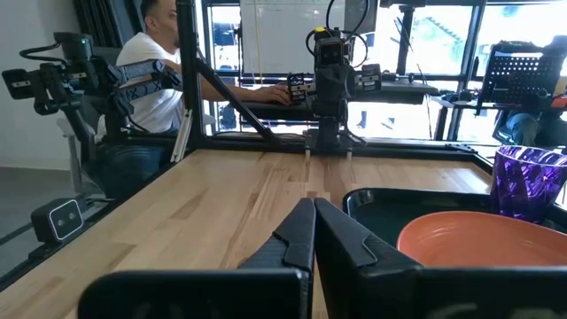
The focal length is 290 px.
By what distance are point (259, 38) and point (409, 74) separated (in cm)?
209.9

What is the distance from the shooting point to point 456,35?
3372mm

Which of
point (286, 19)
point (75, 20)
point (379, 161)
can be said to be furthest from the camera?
point (286, 19)

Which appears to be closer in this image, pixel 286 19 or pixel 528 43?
pixel 528 43

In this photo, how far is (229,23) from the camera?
3.211 m

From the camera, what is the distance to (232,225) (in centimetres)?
44.5

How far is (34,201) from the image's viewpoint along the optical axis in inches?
82.25

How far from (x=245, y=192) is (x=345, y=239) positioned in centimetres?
48.9

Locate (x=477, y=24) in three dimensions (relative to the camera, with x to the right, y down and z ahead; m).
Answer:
(2.204, -1.579, 3.299)

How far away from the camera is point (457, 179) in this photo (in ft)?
2.056

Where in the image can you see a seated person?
(140, 50)

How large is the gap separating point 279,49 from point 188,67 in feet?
8.114

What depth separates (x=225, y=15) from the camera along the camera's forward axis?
319.4 centimetres

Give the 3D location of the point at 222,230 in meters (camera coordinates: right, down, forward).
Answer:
(-0.098, 0.105, 0.429)

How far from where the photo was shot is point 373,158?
29.46 inches

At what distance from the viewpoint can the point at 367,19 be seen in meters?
1.158

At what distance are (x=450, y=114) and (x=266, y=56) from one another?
2013 millimetres

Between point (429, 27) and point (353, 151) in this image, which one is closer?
point (353, 151)
